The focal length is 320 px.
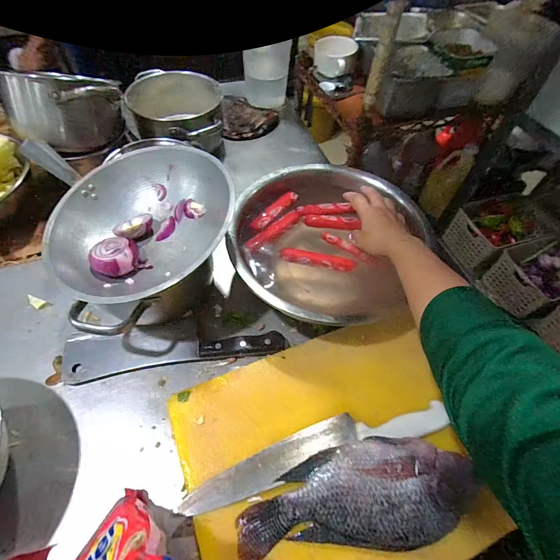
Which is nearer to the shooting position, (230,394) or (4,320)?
(230,394)

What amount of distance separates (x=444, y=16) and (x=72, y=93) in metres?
0.920

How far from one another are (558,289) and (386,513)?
1041 mm

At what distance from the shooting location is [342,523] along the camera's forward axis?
0.357 meters

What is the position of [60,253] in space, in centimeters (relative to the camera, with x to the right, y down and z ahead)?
(-30.3, -3.6, 44.4)

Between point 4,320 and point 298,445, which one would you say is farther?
point 4,320

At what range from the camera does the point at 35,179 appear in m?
0.607

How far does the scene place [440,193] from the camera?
41.68 inches

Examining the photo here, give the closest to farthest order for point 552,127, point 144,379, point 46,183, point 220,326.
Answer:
point 144,379 < point 220,326 < point 46,183 < point 552,127

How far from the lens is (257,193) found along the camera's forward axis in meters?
0.563

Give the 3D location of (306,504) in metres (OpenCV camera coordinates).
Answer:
(0.030, 0.254, 0.363)

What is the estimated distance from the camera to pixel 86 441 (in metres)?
0.431

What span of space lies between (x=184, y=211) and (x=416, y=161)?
0.928 m

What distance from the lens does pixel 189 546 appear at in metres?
0.371

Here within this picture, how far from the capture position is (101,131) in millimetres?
643

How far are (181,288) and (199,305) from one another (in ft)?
0.134

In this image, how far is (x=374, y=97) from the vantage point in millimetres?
606

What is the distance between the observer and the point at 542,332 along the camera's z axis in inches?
34.58

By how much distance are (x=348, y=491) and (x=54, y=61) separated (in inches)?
51.62

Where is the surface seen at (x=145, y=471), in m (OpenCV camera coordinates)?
(-0.173, 0.246, 0.413)

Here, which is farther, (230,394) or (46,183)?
(46,183)

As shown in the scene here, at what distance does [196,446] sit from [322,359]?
204 millimetres

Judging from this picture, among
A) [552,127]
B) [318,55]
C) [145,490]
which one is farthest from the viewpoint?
[318,55]
